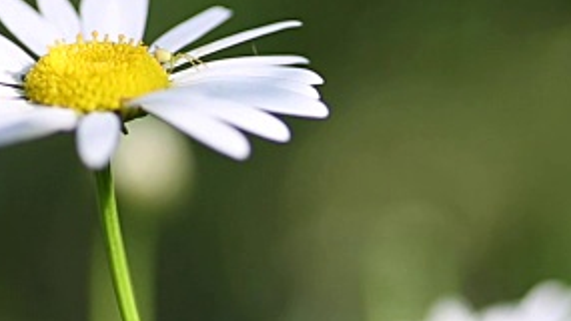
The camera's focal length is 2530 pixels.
- If I'm looking through this camera, how far away is the white petal at 261,95?
- About 245 millimetres.
- What is the maximum extent of the yellow pollen disc at 95,75?
- About 14 millimetres.
- How far back from the lens is the yellow pollen disc at 95,75?
- About 248 millimetres.
